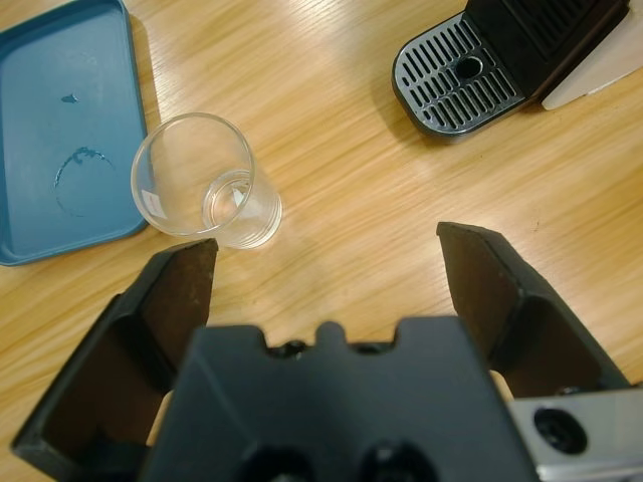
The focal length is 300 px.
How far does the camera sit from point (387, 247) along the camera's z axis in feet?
0.777

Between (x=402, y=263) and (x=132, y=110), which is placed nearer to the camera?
(x=402, y=263)

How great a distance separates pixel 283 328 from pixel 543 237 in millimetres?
213

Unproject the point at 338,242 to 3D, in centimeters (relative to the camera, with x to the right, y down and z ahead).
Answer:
(0.8, -1.4, 24.0)

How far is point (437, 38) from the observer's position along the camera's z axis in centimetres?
22.1

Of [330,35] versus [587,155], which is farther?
[330,35]

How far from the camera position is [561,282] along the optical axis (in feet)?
0.734

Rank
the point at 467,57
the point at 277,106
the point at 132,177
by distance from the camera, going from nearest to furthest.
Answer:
1. the point at 132,177
2. the point at 467,57
3. the point at 277,106

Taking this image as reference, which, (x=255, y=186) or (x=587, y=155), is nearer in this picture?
(x=255, y=186)

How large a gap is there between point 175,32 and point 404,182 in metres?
0.249

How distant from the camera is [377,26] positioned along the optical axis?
0.829 feet

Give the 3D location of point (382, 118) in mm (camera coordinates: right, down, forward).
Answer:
(45, -117, 246)

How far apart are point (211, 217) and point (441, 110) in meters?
0.195

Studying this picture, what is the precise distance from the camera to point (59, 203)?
262 millimetres

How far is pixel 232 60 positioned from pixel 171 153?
126 mm

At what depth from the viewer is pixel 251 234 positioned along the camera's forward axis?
8.45 inches

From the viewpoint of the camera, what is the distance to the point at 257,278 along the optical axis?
24.3cm

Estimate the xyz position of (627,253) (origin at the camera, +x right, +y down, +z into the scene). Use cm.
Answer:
(22.7, -0.5, 22.1)

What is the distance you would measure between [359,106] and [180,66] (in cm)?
16.5

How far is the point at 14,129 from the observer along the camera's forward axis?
0.894 feet

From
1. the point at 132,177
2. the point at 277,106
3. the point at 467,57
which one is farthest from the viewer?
the point at 277,106

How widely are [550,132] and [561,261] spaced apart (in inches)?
4.04

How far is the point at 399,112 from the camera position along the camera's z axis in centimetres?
24.5
